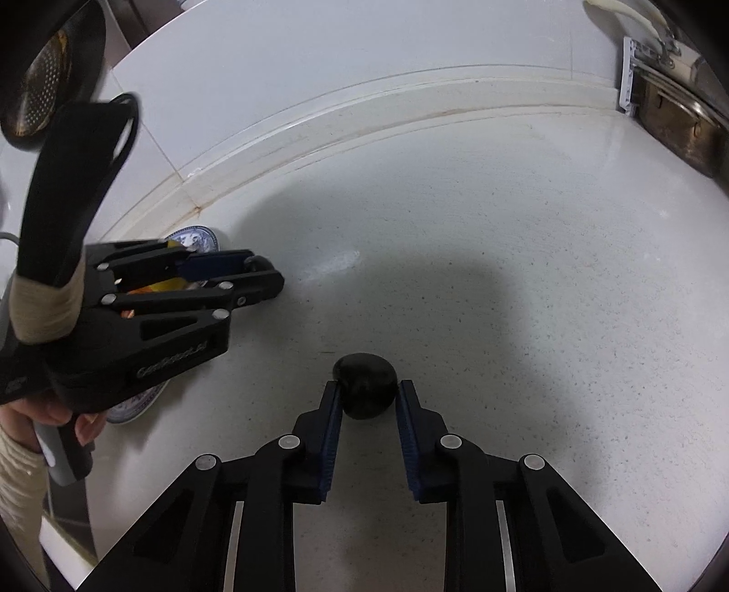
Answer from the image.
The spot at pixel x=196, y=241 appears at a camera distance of 23.5 centimeters.
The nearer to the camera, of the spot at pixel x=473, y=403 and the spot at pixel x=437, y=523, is the spot at pixel x=437, y=523.
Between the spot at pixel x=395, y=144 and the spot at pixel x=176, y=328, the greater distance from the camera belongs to the spot at pixel x=395, y=144.
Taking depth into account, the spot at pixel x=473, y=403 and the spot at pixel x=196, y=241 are 27.3 centimeters apart.
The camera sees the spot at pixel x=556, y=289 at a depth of 13.4 centimeters.
